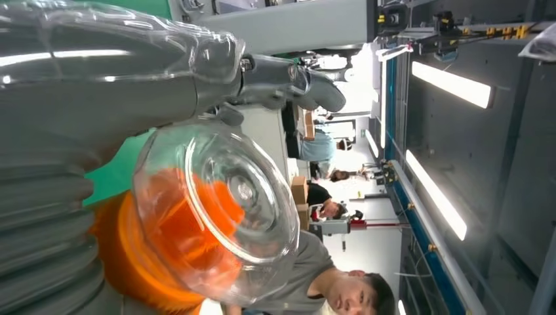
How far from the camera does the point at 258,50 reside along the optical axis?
1.366 m

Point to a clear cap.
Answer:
[217,204]
